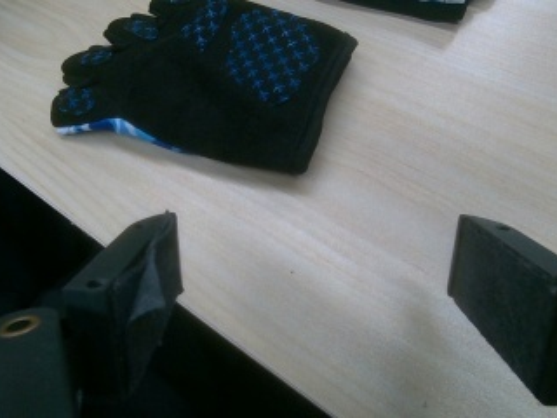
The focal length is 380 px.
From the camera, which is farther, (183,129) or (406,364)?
(183,129)

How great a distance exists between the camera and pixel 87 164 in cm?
15.4

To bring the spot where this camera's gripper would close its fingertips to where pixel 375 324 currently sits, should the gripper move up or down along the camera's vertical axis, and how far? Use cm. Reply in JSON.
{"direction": "down", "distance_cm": 2.9}

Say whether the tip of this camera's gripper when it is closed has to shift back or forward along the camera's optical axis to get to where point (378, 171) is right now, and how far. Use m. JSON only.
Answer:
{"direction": "forward", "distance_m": 0.027}

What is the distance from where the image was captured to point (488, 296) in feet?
0.27

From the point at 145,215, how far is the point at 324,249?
0.07m

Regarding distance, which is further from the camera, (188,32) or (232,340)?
(188,32)

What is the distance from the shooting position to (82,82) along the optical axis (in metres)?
0.16

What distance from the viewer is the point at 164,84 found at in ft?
0.49

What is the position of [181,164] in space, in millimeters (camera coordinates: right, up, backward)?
(-38, 18, -149)

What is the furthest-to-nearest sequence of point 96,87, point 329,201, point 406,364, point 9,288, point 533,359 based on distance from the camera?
point 9,288, point 96,87, point 329,201, point 406,364, point 533,359

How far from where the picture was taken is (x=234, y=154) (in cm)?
13.9

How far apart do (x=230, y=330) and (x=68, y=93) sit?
0.12 metres

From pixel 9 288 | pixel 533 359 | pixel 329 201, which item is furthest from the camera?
pixel 9 288

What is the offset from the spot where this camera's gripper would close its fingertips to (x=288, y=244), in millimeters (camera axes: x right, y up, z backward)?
(-6, -6, -18)

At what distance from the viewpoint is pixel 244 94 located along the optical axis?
0.478 feet

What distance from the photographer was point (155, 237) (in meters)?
0.08

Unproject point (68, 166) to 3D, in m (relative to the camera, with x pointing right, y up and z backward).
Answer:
(-0.086, 0.017, -0.154)

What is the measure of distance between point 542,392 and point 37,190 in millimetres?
171

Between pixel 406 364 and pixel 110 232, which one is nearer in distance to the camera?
pixel 406 364

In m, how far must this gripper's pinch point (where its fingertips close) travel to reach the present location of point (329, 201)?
0.03

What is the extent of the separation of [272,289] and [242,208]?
1.27 inches

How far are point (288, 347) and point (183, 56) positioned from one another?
0.389ft

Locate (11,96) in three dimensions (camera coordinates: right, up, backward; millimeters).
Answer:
(-125, 53, -176)

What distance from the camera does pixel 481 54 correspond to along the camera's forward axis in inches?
6.30

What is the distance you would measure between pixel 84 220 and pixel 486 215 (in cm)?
14.5

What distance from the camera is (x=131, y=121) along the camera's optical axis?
146 mm
